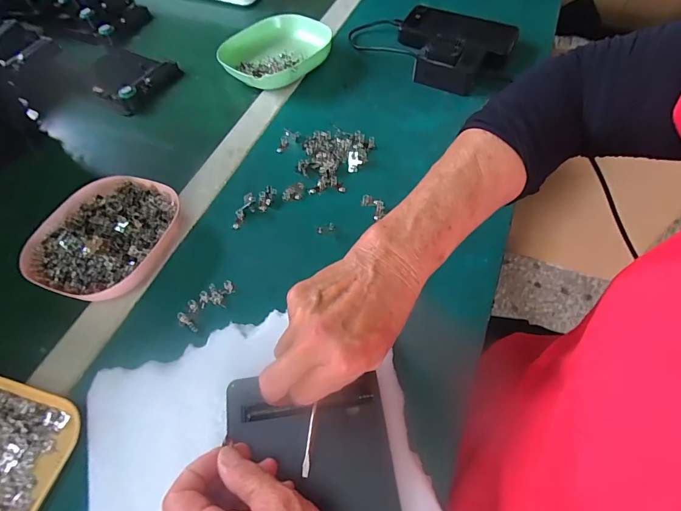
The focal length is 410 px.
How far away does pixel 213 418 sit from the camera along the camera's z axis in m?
0.307

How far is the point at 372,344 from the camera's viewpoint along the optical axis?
251 mm

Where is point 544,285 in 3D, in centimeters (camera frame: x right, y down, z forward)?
(59.6, 8.8, 118.7)

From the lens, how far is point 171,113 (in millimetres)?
527

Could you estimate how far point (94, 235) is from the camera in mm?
371

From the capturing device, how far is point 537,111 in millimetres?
297

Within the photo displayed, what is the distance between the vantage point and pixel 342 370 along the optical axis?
0.240 m

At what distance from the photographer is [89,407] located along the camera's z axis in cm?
31.2

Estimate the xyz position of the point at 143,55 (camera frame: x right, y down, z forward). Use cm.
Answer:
(-29.0, -29.5, 59.7)

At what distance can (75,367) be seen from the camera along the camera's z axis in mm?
339

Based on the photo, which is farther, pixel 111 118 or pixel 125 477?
pixel 111 118

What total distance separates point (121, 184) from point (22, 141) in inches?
6.62

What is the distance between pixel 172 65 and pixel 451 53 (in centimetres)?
37.3

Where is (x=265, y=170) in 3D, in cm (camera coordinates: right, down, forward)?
(-8.4, -9.5, 45.5)

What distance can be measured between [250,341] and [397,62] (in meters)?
0.421

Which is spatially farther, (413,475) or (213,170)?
(213,170)

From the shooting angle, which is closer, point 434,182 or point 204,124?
point 434,182

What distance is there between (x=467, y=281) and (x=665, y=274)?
16.6cm

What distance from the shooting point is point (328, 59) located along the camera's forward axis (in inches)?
21.71

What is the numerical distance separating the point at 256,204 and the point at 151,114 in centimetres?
21.9

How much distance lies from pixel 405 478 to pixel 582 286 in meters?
1.112

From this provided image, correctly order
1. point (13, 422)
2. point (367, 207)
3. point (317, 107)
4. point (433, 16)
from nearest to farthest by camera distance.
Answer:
point (13, 422) → point (367, 207) → point (317, 107) → point (433, 16)

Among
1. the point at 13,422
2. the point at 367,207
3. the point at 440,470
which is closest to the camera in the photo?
the point at 13,422
